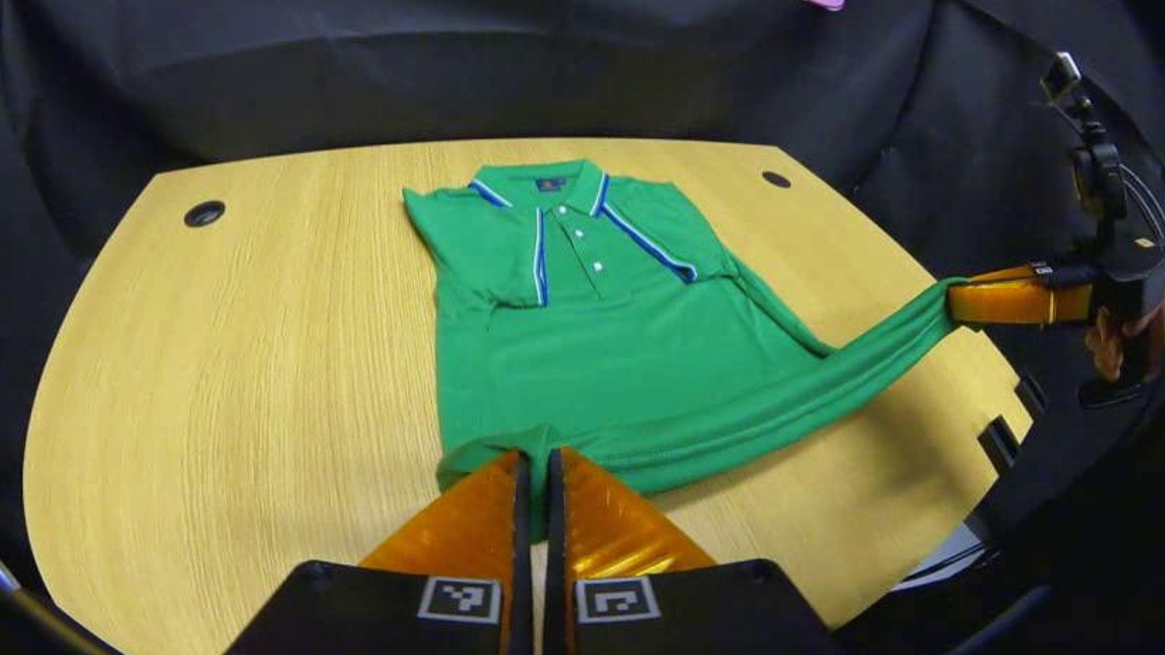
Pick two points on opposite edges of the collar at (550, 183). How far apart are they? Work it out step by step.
True size ~ 15.4 cm
Opposite edges: (476, 175), (607, 189)
Size in the image = sqrt((607 - 476)**2 + (189 - 175)**2) = 132 px
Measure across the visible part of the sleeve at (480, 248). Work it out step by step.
True size ~ 9.9 cm
Opposite edges: (429, 249), (537, 247)
Size in the image = sqrt((537 - 429)**2 + (249 - 247)**2) = 108 px
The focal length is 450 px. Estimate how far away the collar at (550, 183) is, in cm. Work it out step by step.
Depth = focal length * true size / size in the image = 450 * 15.4 / 132 = 52.5 cm
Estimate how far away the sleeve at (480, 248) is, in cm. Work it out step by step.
Depth = focal length * true size / size in the image = 450 * 9.9 / 108 = 41.2 cm
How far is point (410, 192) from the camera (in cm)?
46.3
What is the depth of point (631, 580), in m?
0.07
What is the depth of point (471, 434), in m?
0.27
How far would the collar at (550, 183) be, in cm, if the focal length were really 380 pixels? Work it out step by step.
Depth = focal length * true size / size in the image = 380 * 15.4 / 132 = 44.3 cm
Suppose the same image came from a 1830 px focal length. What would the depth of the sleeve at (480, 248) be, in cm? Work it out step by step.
Depth = focal length * true size / size in the image = 1830 * 9.9 / 108 = 167.8 cm
